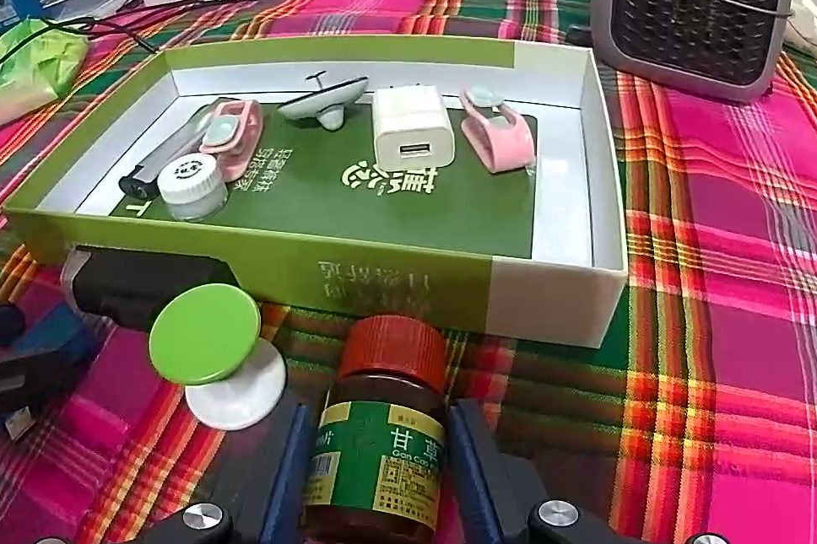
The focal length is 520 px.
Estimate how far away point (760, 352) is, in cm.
14.0
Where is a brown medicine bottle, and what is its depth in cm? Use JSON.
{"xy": [374, 483], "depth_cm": 10.3}
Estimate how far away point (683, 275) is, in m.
0.165
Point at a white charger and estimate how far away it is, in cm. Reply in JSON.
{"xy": [411, 129], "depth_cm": 20.2}
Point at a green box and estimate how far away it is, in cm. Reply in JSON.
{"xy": [561, 293], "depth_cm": 13.6}
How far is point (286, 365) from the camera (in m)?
0.161
